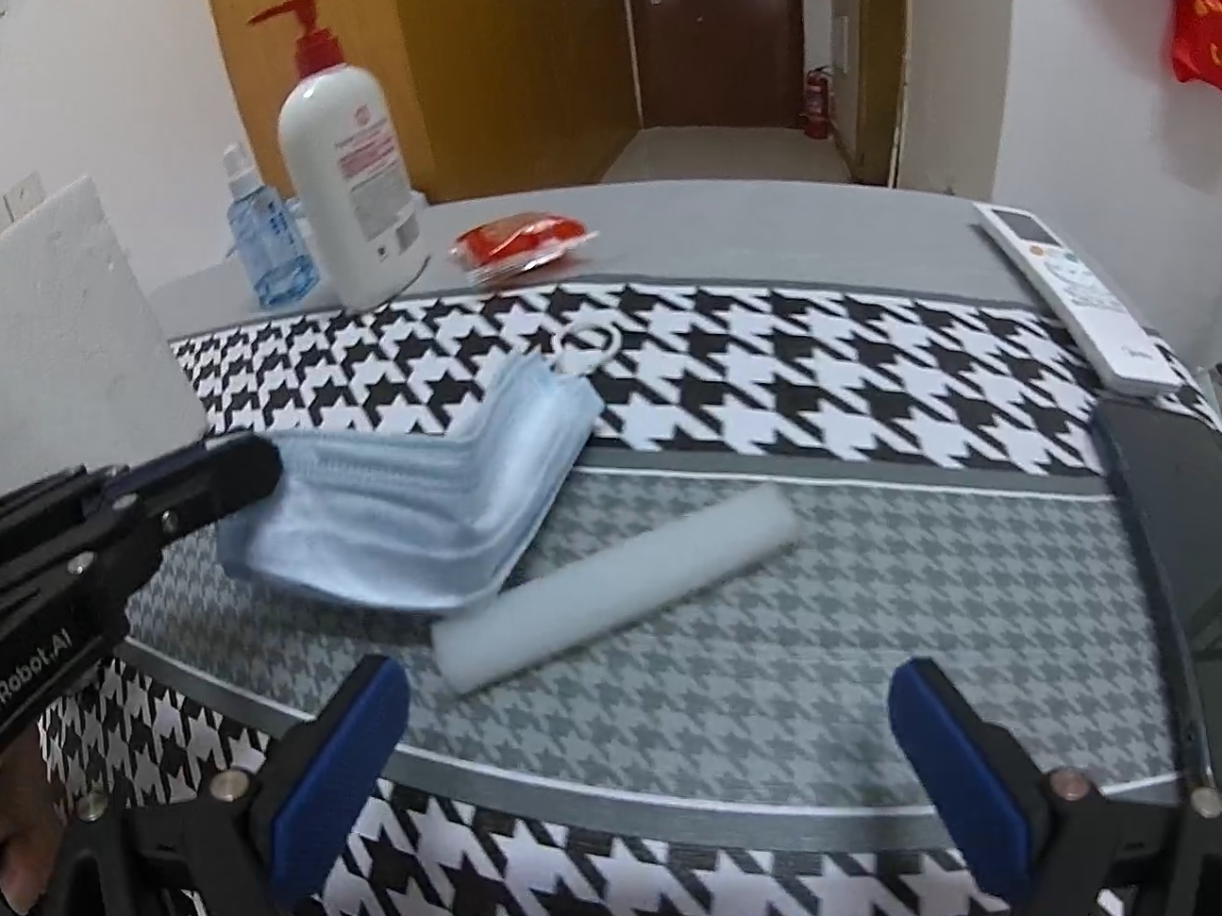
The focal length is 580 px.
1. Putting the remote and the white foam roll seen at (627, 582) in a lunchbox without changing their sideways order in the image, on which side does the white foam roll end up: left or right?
left
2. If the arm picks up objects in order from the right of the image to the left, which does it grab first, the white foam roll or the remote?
the remote
